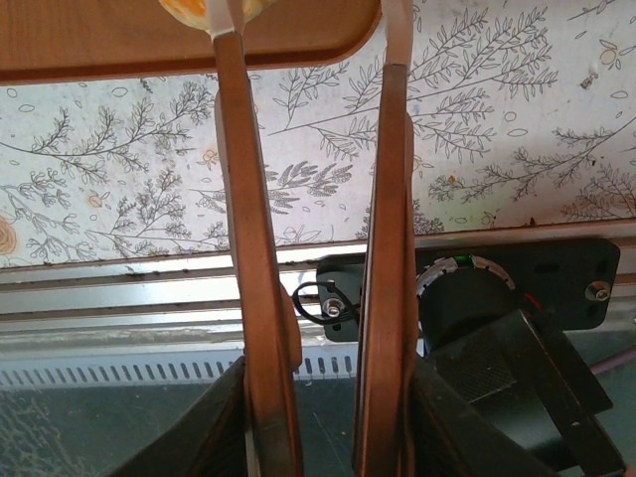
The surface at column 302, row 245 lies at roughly 27.8 centimetres from the camera.
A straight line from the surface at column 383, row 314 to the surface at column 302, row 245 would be 20.0 centimetres long.
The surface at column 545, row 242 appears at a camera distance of 25.7 centimetres.
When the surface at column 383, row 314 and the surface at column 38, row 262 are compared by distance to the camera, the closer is the surface at column 383, row 314.
